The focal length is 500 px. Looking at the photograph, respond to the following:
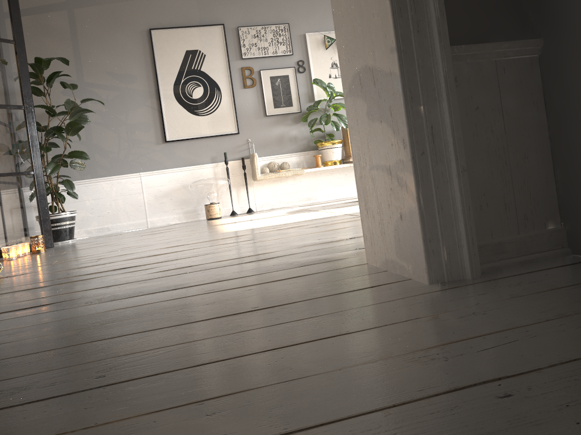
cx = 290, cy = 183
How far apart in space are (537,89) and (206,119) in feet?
14.6

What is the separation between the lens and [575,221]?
1337mm

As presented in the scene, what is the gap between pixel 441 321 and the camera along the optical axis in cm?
97

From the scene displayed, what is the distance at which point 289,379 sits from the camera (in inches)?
31.1

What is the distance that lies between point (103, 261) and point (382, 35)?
82.5 inches

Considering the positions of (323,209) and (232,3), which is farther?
(232,3)

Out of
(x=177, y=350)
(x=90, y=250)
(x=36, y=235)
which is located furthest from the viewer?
(x=36, y=235)

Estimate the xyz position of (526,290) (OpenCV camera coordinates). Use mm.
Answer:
(516, 234, 1096)

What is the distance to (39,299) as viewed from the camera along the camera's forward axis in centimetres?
183

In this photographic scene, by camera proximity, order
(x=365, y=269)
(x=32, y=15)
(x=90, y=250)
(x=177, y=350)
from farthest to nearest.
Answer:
(x=32, y=15) > (x=90, y=250) > (x=365, y=269) > (x=177, y=350)

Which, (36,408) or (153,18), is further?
(153,18)

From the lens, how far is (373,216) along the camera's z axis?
5.09 feet

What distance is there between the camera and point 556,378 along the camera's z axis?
67cm

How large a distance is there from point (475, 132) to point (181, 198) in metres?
4.46

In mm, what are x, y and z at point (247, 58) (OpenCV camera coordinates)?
(-486, -1398, 5620)

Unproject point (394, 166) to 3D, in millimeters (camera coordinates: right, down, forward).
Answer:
(280, -44, 1351)

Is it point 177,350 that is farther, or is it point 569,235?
point 569,235

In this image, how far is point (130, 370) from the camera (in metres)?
0.93

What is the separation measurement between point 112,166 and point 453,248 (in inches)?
184

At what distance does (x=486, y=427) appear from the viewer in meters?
0.57

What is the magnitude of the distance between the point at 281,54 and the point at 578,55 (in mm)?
4684

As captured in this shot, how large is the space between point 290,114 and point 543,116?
4460 millimetres

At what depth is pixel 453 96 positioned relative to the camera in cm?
125
